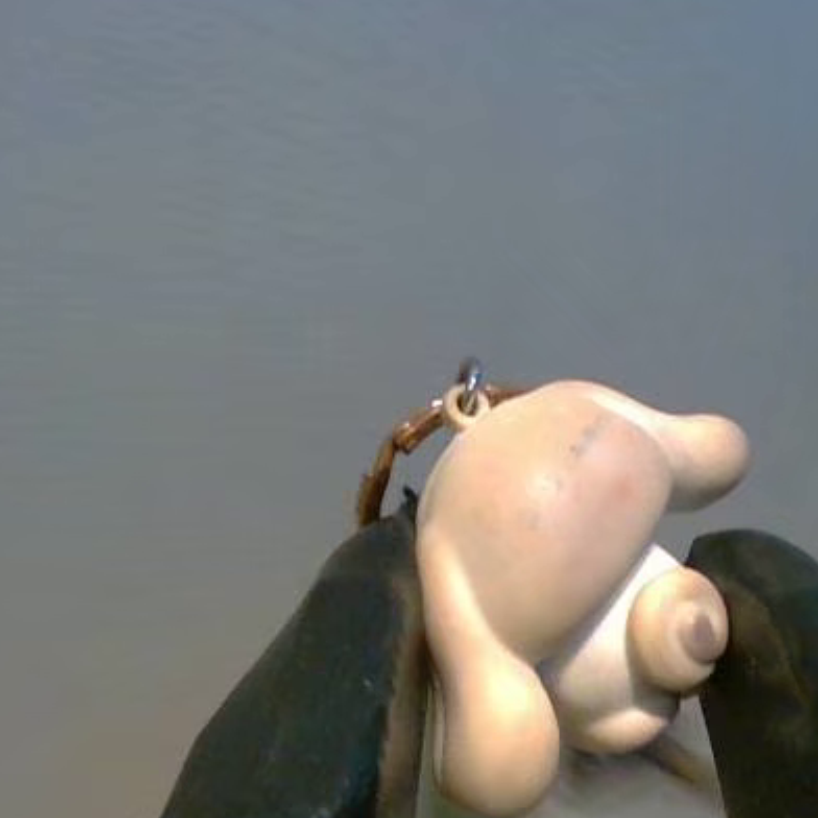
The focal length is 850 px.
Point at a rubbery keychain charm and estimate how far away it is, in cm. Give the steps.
Location: (556, 581)
Edge pixels: (522, 811), (572, 380)
Size in pixels = sqrt((572 - 522)**2 + (811 - 380)**2) = 434 px
Actual size ~ 4.5 cm
Distance = focal length * actual size / size in pixels = 850 * 4.5 / 434 = 8.8 cm
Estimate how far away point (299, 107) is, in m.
0.183
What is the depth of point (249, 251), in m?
0.189
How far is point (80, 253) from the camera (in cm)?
17.2
